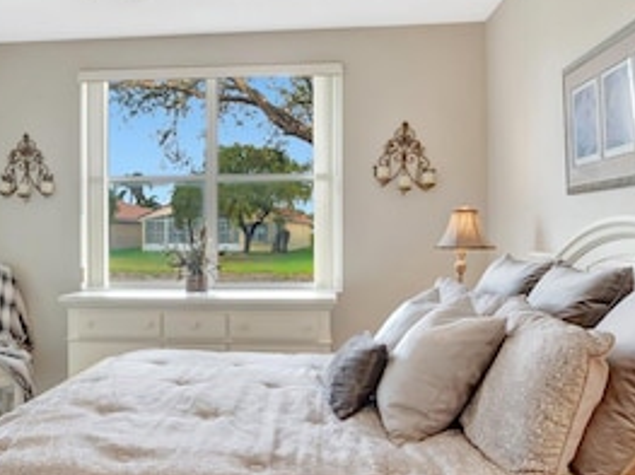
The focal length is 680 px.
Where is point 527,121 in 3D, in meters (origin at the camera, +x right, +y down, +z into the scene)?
(1.03, -0.59, 3.53)

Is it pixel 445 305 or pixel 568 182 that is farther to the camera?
pixel 568 182

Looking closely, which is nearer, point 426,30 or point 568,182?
point 568,182

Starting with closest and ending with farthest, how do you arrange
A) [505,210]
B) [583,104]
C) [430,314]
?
[430,314], [583,104], [505,210]

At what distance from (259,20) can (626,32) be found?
2336mm

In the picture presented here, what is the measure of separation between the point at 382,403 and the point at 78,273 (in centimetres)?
304

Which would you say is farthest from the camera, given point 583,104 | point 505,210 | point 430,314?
point 505,210

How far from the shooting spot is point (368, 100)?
14.3 feet

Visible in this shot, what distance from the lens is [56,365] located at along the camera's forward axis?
435 cm

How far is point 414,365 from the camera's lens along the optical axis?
6.24ft

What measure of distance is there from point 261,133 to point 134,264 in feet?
4.08

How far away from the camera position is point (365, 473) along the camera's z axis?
1549mm

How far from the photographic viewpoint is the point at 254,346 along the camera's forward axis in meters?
3.96

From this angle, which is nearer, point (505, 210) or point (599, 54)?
point (599, 54)

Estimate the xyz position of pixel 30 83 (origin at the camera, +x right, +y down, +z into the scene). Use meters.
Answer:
(-1.95, -1.04, 4.32)

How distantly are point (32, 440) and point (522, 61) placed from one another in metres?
2.93

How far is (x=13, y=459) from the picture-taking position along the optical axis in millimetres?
1529

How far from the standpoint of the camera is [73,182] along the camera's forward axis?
4.36 m

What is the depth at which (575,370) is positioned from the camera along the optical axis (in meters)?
1.56

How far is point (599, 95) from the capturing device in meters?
2.53

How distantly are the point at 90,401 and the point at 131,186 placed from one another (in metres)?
2.69

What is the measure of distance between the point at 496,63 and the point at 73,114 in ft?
8.81

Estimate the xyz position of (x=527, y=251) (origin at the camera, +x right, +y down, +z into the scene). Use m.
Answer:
(1.02, 0.06, 3.52)
